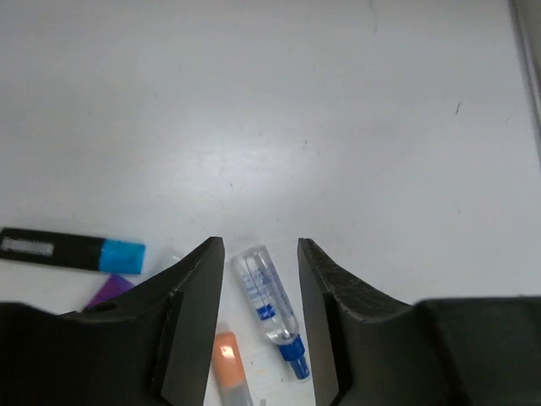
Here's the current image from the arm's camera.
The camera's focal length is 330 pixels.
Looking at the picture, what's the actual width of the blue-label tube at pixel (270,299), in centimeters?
about 3.7 centimeters
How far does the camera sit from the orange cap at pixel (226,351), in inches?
about 11.3 inches
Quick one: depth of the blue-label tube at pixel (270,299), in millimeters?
about 316 millimeters
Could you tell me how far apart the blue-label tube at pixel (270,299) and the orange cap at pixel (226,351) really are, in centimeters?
about 6.0 centimeters
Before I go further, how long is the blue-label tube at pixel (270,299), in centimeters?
about 13.1 centimeters
